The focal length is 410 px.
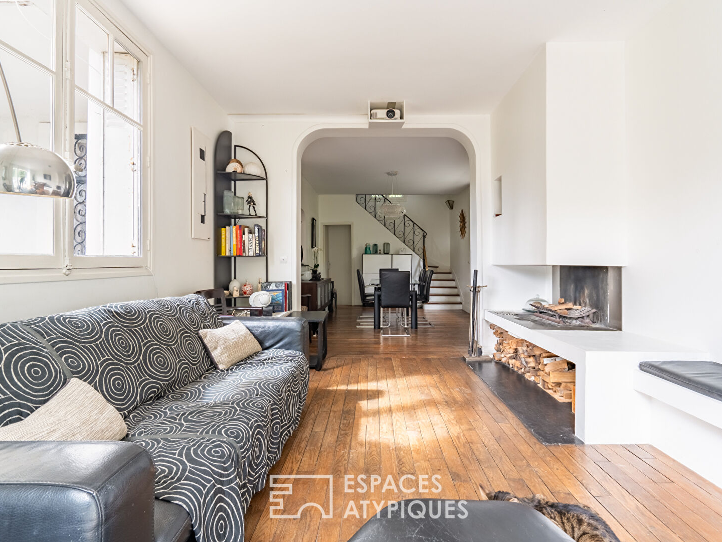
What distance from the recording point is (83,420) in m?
1.35

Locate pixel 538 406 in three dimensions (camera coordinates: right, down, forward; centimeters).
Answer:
(132, 101, 299)

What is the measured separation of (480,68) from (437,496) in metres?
3.47

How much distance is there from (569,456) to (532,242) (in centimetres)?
189

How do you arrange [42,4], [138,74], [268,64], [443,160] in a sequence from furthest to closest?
1. [443,160]
2. [268,64]
3. [138,74]
4. [42,4]

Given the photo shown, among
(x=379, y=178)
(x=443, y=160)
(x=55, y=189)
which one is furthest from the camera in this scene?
(x=379, y=178)

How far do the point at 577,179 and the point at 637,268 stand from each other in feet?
2.68

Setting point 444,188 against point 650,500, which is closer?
point 650,500

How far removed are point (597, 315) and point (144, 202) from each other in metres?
3.78

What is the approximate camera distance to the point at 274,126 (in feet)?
16.1

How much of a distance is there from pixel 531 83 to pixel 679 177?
5.22 feet

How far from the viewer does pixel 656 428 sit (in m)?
2.33

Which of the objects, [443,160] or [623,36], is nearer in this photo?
[623,36]

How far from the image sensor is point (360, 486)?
1.91 m

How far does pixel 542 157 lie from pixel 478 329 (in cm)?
228

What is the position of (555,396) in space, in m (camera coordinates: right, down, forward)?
(1.55, 1.00, 3.20)

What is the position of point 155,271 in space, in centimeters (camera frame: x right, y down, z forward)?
(-159, 1, 317)

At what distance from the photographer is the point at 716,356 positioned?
87.0 inches

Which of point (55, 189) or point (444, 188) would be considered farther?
point (444, 188)

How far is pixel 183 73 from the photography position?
367 cm

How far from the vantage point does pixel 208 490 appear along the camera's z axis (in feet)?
4.08

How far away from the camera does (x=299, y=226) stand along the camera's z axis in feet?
16.4

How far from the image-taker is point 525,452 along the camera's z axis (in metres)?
2.26
